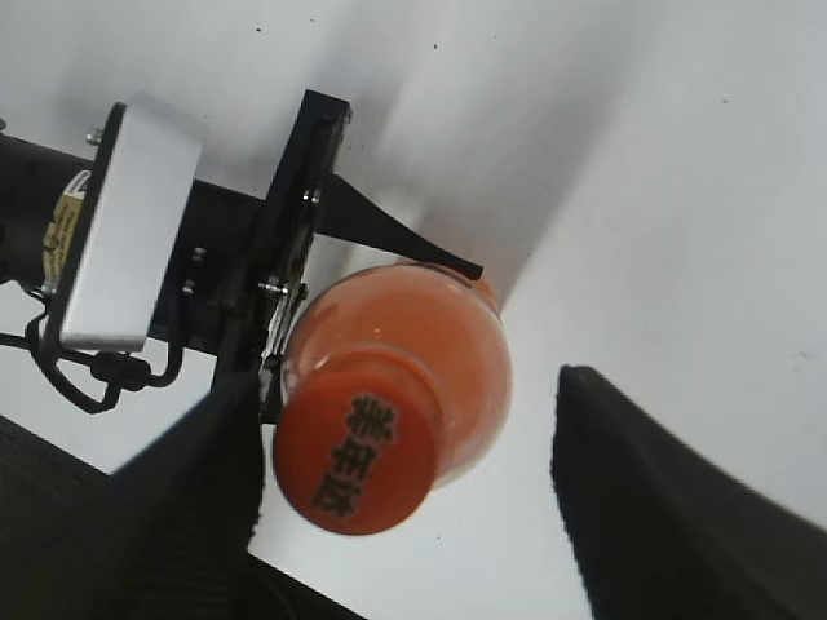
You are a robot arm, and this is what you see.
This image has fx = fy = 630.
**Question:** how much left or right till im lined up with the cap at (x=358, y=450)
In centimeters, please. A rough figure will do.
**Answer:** left 1

